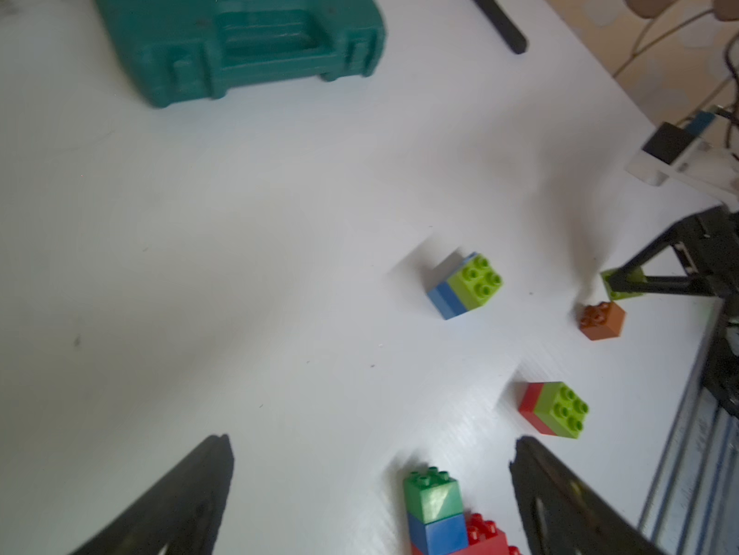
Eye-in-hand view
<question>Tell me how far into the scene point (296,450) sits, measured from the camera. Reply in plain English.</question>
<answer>That's 228mm.</answer>
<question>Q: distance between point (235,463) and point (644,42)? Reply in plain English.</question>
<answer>The distance is about 837mm.</answer>
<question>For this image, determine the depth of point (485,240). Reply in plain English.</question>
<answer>Point (485,240) sits about 339mm away.</answer>
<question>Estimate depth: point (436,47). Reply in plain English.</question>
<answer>413mm, roughly.</answer>
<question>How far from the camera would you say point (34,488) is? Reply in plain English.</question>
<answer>It's 184mm away.</answer>
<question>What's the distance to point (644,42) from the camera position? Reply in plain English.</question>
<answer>It's roughly 542mm from the lens.</answer>
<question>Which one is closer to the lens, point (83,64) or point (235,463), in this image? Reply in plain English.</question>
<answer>Point (235,463) sits closer.</answer>
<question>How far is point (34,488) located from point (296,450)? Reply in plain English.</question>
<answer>Close to 150mm.</answer>
